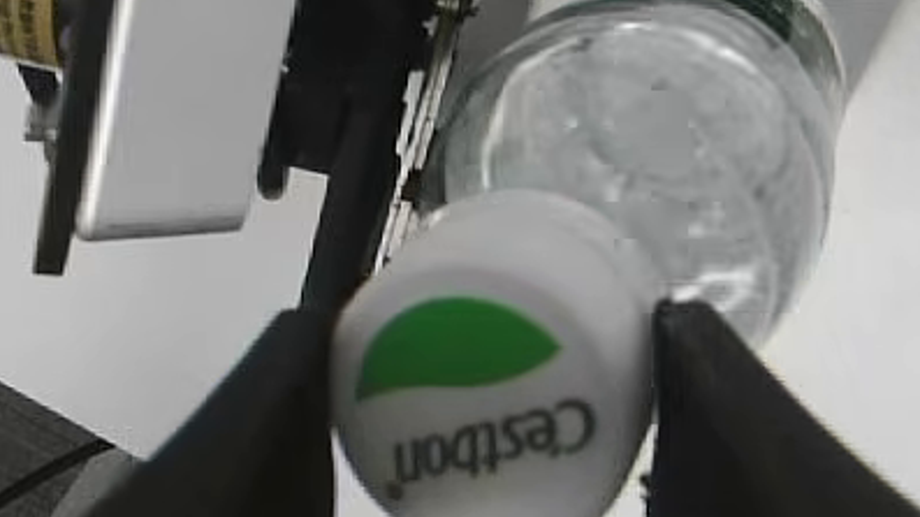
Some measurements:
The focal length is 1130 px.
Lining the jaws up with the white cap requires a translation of 0.1 centimetres left and 0.9 centimetres up.
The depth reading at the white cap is 10.6 centimetres.
